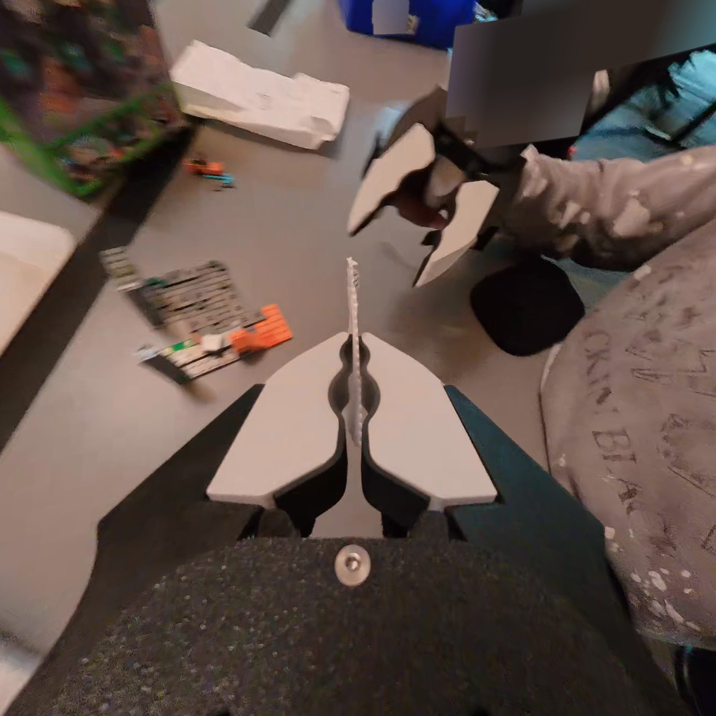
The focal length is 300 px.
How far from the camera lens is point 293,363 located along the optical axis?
10.4cm

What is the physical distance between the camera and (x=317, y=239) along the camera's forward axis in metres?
0.41

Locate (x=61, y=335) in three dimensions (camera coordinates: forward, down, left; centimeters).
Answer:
(29.9, -2.2, 29.6)

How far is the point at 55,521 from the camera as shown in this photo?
0.25 metres

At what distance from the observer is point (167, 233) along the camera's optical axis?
36.7cm

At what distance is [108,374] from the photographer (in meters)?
0.30

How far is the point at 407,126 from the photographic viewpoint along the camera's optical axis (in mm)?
219

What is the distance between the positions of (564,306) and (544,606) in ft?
1.65

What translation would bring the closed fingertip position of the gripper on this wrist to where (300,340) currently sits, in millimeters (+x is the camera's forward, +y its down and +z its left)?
(211, -12, 67)

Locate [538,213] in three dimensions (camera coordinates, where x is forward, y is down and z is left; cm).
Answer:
(38.7, -18.5, -23.2)

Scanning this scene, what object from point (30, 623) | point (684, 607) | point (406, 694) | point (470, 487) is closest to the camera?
point (406, 694)

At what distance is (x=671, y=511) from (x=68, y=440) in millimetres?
537

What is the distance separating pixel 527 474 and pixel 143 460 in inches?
12.68

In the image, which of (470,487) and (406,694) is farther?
(470,487)

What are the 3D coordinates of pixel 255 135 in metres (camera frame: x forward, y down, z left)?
(0.463, -0.343, 0.158)

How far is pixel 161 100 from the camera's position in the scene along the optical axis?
0.38m

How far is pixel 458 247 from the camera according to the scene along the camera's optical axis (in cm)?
22.1

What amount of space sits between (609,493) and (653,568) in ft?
0.21

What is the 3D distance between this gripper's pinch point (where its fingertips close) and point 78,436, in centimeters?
29.4

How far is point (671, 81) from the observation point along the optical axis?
257.5 centimetres

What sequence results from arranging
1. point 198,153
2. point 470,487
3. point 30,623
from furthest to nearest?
point 198,153 → point 30,623 → point 470,487

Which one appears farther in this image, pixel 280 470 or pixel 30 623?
pixel 30 623

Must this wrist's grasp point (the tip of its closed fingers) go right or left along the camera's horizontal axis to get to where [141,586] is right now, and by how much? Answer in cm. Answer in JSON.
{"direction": "left", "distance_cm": 3.5}

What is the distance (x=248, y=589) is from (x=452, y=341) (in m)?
0.39

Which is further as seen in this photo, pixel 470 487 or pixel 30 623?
pixel 30 623

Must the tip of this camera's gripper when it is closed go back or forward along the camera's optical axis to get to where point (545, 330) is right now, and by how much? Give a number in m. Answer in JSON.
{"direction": "forward", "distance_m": 0.276}

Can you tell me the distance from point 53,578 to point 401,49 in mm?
1032
